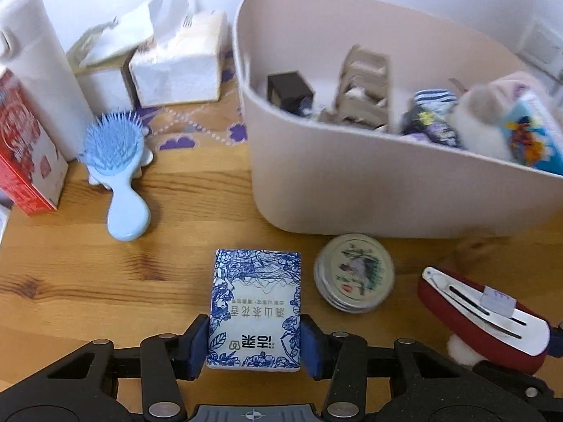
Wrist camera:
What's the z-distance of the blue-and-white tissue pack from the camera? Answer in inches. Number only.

5.2

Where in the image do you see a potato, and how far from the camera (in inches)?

not in view

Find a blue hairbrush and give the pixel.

(117, 162)

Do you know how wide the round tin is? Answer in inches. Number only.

2.1

